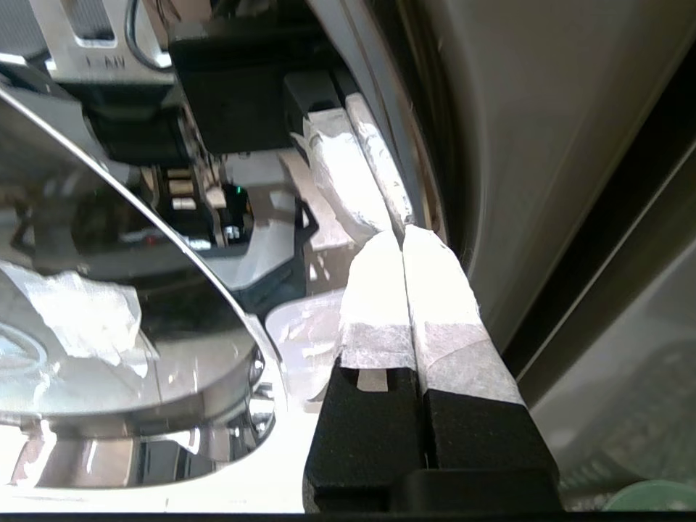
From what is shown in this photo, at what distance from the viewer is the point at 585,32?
0.468 ft

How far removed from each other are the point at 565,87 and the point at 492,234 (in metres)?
0.08

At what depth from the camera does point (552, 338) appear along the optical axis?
0.29 m

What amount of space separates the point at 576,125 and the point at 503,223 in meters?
0.05

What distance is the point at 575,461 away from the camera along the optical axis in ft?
1.29

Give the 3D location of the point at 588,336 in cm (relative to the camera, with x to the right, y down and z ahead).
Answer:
(13.5, 4.2, 26.1)

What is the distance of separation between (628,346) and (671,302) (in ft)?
0.15

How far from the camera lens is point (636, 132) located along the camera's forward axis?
185 mm

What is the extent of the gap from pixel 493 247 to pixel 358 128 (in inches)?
4.29

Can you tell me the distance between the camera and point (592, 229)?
22.4 cm

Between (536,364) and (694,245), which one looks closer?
(694,245)

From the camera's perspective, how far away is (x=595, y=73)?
0.16 meters

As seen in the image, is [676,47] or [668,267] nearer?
[676,47]

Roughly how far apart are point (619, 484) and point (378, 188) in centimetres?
43.2

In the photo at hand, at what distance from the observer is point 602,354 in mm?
265

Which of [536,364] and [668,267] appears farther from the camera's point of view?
[536,364]

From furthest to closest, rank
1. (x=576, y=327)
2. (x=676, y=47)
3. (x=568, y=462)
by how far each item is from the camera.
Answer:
(x=568, y=462) > (x=576, y=327) > (x=676, y=47)

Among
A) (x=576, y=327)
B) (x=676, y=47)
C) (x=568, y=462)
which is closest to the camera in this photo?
(x=676, y=47)

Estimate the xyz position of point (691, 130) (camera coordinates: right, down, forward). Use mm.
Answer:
(122, -47, 164)

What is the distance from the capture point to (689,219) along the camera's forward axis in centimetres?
18.2

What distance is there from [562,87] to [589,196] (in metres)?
0.07

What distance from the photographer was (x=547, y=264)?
25.6cm

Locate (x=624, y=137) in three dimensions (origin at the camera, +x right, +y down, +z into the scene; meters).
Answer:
(0.111, -0.050, 0.186)
